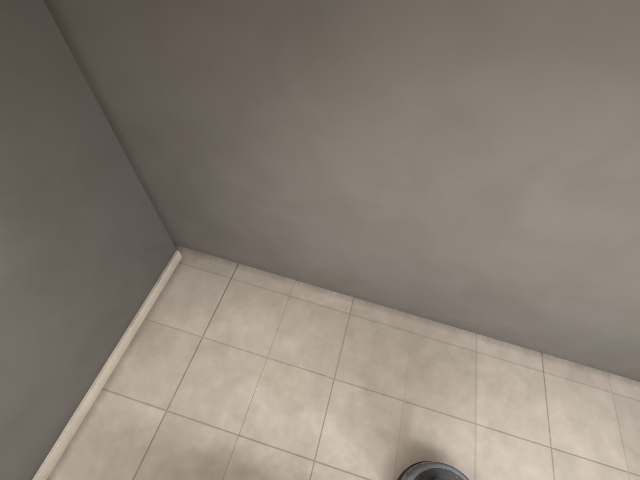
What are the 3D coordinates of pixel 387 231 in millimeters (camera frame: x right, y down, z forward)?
(346, -44, 1688)

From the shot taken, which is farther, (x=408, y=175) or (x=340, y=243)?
(x=340, y=243)

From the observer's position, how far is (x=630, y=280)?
4.897 feet

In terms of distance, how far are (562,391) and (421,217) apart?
169.1cm

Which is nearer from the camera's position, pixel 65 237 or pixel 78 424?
pixel 65 237

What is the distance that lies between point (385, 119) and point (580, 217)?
2.836ft

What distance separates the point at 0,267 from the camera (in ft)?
3.90

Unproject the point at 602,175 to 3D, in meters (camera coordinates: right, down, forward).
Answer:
(0.966, -0.220, 1.126)

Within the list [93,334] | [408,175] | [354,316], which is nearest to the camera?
[408,175]

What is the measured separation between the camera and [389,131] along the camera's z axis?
1.22m

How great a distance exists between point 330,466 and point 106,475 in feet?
3.89

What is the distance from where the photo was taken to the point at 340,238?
1852 millimetres

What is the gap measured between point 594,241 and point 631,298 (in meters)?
0.51

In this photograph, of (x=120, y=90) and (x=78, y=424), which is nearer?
(x=120, y=90)

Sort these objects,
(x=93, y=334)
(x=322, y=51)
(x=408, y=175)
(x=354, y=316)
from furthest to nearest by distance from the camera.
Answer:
(x=354, y=316) > (x=93, y=334) > (x=408, y=175) > (x=322, y=51)

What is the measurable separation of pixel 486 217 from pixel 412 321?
3.747ft

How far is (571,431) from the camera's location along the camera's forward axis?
2.04m

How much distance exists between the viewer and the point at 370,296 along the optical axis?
91.37 inches

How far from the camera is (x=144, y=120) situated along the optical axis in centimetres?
152.3

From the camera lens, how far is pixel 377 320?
7.629 ft

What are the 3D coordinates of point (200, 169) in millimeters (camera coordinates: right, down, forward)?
(-616, -364, 1700)

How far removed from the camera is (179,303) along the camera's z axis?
7.452 ft

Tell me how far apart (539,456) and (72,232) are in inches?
109.07
